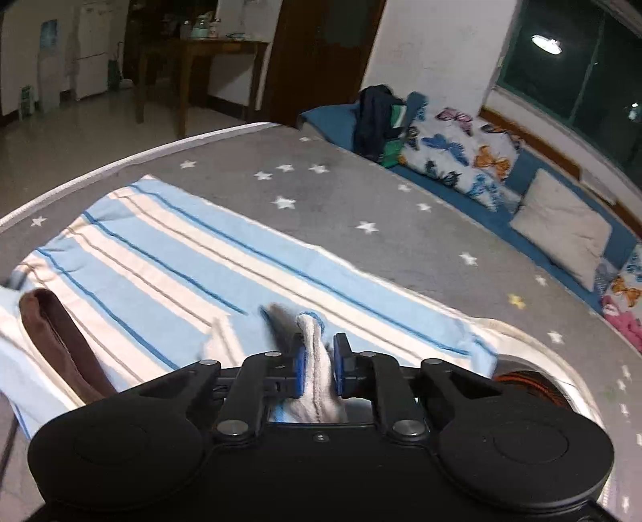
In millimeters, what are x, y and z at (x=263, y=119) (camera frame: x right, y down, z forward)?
(-516, -1299, 2387)

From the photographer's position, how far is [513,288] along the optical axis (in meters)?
0.339

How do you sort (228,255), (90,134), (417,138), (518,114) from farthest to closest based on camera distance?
(90,134)
(518,114)
(417,138)
(228,255)

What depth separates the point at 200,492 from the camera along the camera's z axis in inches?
1.46

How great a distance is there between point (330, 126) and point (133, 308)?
3.932 feet

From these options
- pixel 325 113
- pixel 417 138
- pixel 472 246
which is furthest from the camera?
pixel 417 138

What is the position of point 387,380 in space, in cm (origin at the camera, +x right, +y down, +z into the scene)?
(1.9, 3.2, 8.0)

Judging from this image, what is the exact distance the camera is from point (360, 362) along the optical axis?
0.329 ft

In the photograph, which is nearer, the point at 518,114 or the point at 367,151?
the point at 367,151

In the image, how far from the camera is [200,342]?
0.191 meters

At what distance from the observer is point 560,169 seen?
131.4cm

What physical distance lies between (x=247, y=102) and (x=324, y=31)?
36.89 inches

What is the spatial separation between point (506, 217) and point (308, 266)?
1520 mm

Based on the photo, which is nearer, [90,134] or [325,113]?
[325,113]

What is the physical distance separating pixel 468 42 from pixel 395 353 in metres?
1.956

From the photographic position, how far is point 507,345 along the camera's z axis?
10.45 inches

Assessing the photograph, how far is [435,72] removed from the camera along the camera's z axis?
4.922ft

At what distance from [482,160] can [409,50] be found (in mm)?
888

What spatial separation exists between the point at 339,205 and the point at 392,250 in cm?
9.4

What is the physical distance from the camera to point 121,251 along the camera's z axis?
0.230 metres

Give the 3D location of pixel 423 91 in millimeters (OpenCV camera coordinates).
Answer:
(654, -1134, 1617)

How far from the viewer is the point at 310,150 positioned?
49.7cm

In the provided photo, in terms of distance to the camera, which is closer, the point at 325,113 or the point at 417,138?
the point at 325,113
